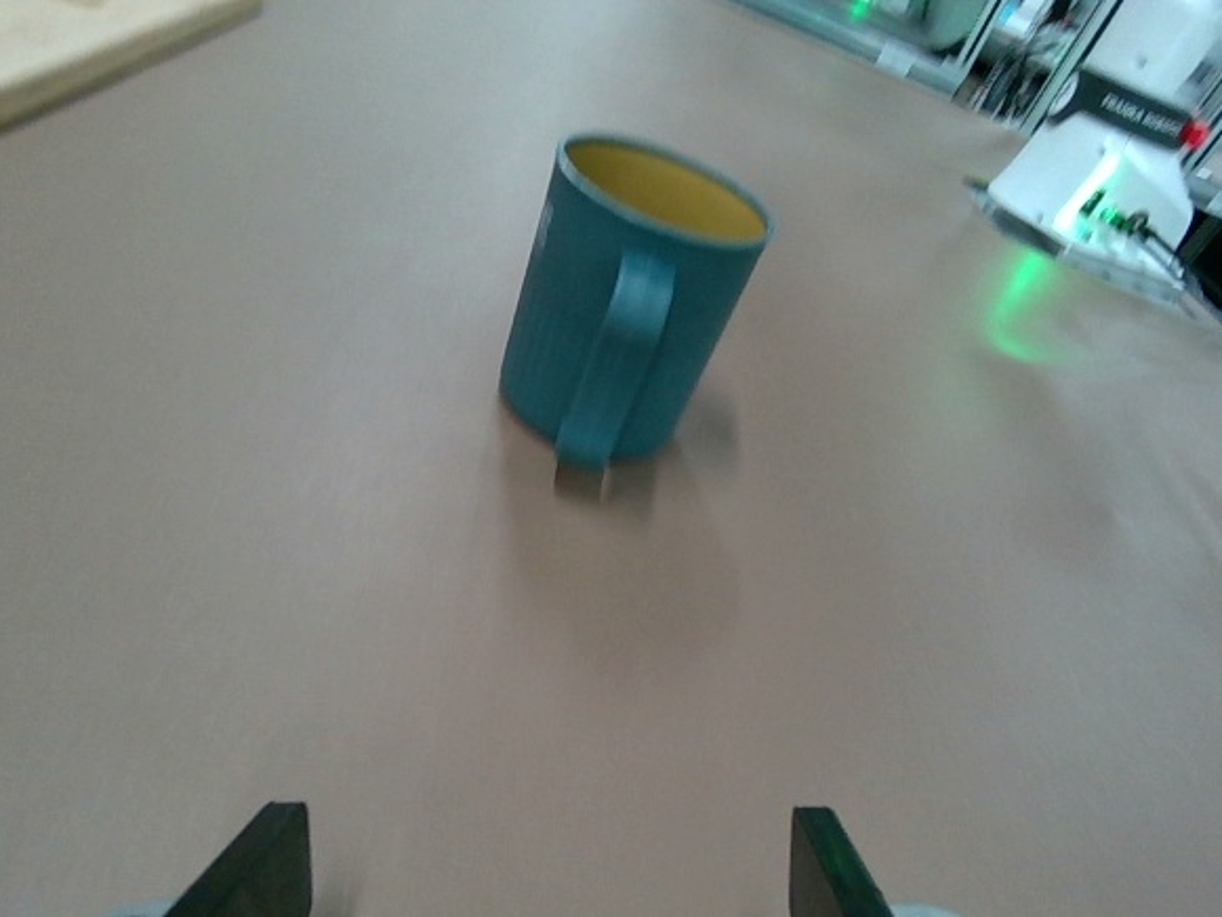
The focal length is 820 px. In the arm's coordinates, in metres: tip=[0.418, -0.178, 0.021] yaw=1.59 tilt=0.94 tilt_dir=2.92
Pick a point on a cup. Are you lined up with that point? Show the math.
Cup: pixel (646, 247)
Going straight down, the gripper lands at: (518, 882)
Offset right in the image ≈ 0.011 m
Offset up in the image ≈ 0.164 m
Image right, in the arm's axes = (cos(yaw), sin(yaw)) = (cos(1.59), sin(1.59)) = (-0.019, 1.000)
Image up, in the arm's axes = (-sin(yaw), cos(yaw)) = (-1.000, -0.019)
Move = offset right × image right + offset up × image up = 0.011 × (-0.019, 1.000) + 0.164 × (-1.000, -0.019) = (-0.164, 0.008) m
Target = tip + move = (0.418, -0.178) + (-0.164, 0.008) = (0.254, -0.170) m
Distance to move = √((-0.164)² + 0.008²) = 0.164 m
Lined up (within 0.02 m)? 0.164 ≥ 0.02, so no
